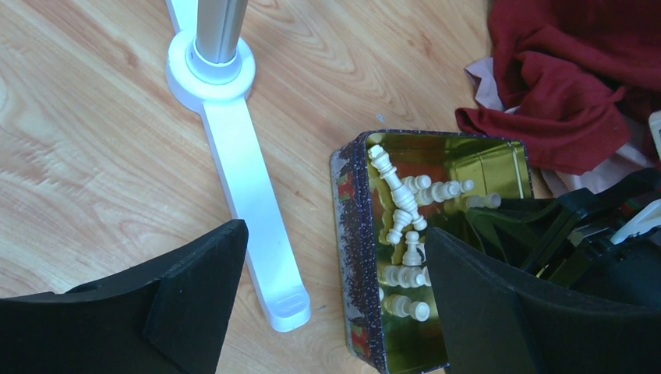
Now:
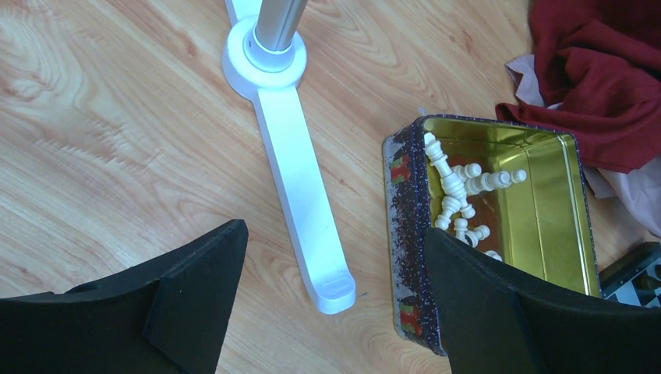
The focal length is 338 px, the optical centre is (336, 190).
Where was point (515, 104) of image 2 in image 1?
[475, 108]
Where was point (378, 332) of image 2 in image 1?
[337, 344]
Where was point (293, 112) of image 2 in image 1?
[242, 125]
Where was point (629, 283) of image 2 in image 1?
hidden
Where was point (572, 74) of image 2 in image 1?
[527, 78]
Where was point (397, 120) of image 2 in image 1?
[354, 127]
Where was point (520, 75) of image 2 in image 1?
[479, 79]
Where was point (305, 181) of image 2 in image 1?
[256, 197]
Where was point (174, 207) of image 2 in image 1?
[116, 229]
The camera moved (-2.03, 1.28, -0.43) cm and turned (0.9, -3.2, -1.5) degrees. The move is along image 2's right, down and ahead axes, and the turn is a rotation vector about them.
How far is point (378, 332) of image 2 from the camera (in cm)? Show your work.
Same point in image 1: (337, 344)
Lens distortion: small
Corrected for the turn = (337, 344) rotated by (-0.9, 3.2, 1.5) degrees = (352, 351)
Disparity in x = 352 - 378 = -26 px
Pixels from centre = 352 - 336 = 16 px
Depth = (focal length · move right - pixels from centre · move ahead) / disparity = (338 · (-2.03) - 16 · (-0.43)) / (-26) = (-686.14 - (-6.88)) / (-26) = -679.26 / (-26) = 26.1 cm
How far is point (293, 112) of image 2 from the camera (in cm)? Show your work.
Same point in image 1: (242, 125)
Lens distortion: small
Corrected for the turn = (242, 125) rotated by (-0.9, 3.2, 1.5) degrees = (264, 129)
Disparity in x = 264 - 293 = -29 px
Pixels from centre = 264 - 336 = -72 px
Depth = (focal length · move right - pixels from centre · move ahead) / disparity = (338 · (-2.03) - (-72) · (-0.43)) / (-29) = (-686.14 - 30.96) / (-29) = -717.1 / (-29) = 24.7 cm
